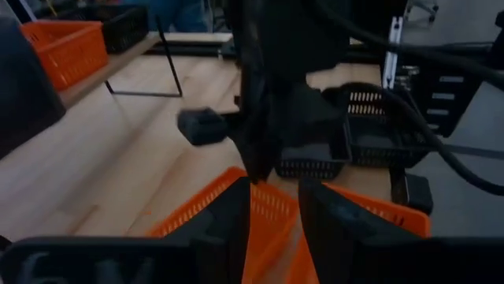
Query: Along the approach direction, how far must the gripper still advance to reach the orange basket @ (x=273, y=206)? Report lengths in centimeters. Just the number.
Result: 19.6
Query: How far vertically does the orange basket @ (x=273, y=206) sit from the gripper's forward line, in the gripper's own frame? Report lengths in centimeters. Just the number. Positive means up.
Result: -13.8
